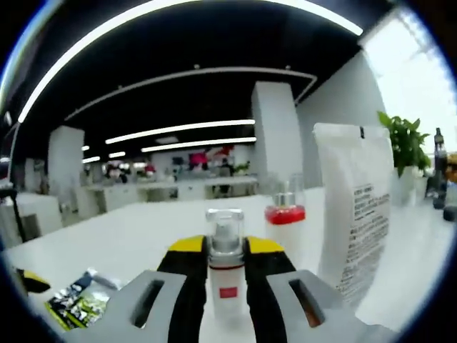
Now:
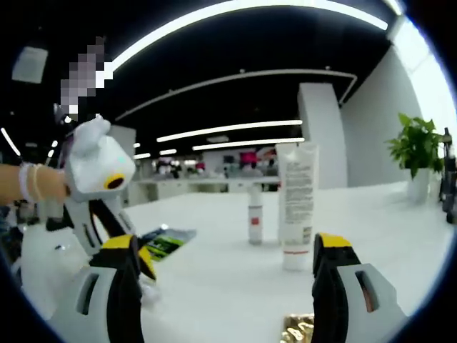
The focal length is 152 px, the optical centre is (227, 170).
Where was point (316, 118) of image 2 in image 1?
[271, 117]
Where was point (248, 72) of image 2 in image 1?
[203, 68]
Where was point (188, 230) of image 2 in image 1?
[121, 276]
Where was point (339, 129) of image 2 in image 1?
[295, 128]
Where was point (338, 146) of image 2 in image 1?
[293, 145]
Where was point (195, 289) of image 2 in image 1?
out of view
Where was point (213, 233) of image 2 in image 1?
hidden
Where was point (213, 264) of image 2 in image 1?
out of view
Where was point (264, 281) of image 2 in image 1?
out of view
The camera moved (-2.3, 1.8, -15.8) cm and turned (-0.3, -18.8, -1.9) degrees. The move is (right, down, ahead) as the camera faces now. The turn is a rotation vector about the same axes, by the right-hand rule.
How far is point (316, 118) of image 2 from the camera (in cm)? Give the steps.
In image 1: (271, 117)
Lens distortion: too large to triangulate
Depth by eye ≈ 221.6 cm
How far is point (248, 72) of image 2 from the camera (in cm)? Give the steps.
In image 1: (203, 68)
Lens distortion: too large to triangulate
Depth by eye ≈ 227.0 cm
